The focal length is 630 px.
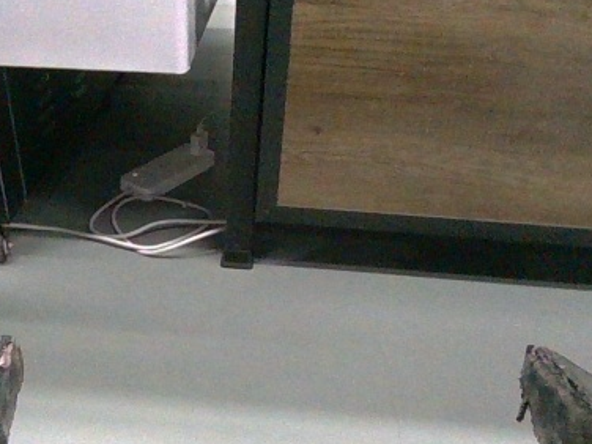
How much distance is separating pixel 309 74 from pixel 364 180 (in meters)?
0.175

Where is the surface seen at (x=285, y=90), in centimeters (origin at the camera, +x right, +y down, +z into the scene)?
(-1.5, -17.2, 82.8)

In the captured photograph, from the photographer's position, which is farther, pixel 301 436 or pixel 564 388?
pixel 301 436

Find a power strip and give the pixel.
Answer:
(167, 170)

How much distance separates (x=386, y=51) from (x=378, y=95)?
0.058 m

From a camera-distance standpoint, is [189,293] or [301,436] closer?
[301,436]

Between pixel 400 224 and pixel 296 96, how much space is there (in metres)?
0.255

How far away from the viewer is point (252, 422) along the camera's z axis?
741mm

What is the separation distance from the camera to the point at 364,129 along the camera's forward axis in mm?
864

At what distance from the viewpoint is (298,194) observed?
0.923 meters

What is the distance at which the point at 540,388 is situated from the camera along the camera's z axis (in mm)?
100

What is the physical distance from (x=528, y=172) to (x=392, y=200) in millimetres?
184

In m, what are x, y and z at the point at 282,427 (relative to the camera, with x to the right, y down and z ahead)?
(-0.017, 0.243, 0.742)

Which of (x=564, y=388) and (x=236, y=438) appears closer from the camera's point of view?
(x=564, y=388)

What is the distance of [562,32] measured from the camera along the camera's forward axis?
803 millimetres

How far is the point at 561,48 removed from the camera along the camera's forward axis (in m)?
0.814

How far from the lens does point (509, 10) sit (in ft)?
2.581

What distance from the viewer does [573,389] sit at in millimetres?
92
